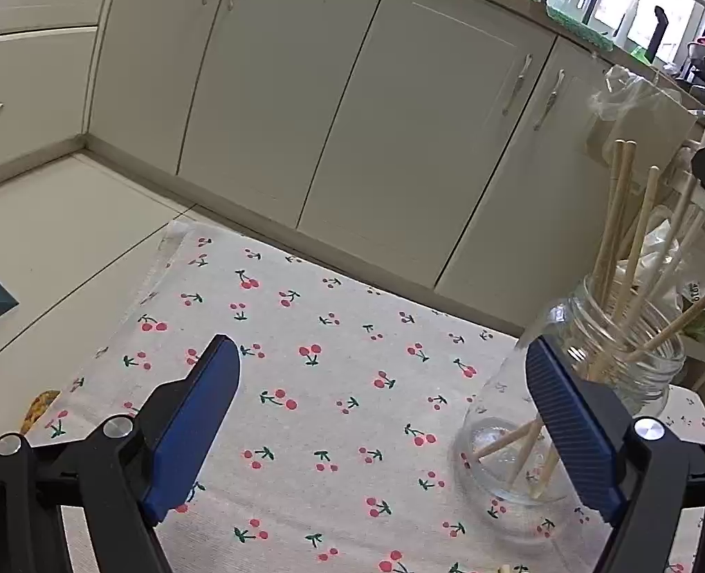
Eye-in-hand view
**depth check: the cherry-print cloth at (315,331) beyond point (305,135)?**
no

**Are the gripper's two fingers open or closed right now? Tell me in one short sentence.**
The gripper is open, with its fingers spread apart.

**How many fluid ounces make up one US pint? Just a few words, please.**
16 US fluid ounces

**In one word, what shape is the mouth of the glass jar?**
Round

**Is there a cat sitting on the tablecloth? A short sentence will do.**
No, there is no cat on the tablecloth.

**quick check: point (465,464) or point (539,119) closer to cam?**
point (465,464)

